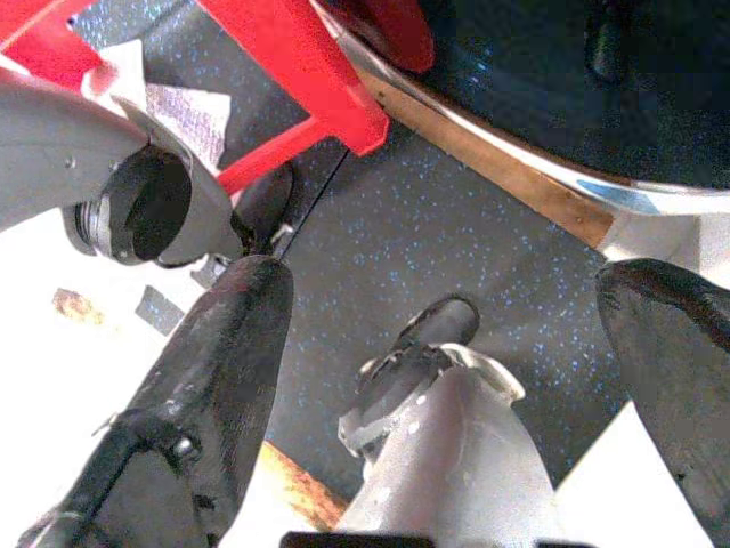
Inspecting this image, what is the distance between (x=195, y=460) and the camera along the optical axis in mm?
60

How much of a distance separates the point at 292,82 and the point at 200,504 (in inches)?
15.99

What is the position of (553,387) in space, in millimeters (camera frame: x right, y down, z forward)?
(241, 155, 595)

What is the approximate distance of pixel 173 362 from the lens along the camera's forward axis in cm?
6.3

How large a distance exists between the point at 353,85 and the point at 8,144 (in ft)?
1.102

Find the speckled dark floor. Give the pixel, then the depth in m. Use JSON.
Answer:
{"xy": [455, 216], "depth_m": 0.607}

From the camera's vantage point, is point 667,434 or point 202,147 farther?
point 202,147

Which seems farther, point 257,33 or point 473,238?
point 473,238

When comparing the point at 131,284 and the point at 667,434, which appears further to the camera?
the point at 131,284

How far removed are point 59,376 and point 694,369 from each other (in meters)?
0.860

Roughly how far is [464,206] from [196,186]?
357 millimetres

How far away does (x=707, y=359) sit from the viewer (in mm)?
69

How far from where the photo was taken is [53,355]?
72.4 cm

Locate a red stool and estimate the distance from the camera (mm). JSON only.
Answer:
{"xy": [307, 67], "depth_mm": 403}

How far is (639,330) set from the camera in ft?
0.281

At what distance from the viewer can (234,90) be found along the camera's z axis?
64.1 centimetres

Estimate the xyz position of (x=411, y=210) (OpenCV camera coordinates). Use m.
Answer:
(0.059, -0.076, 0.615)

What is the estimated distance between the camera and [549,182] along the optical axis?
62.9cm

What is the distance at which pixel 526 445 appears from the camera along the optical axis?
19.6 centimetres
